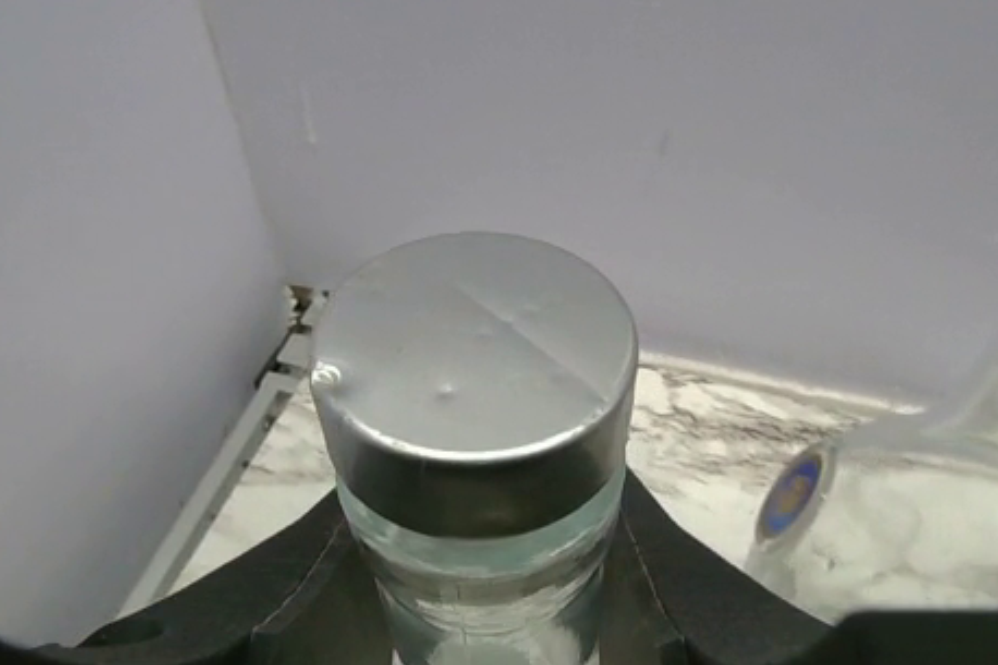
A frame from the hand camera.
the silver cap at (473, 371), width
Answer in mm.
36 mm
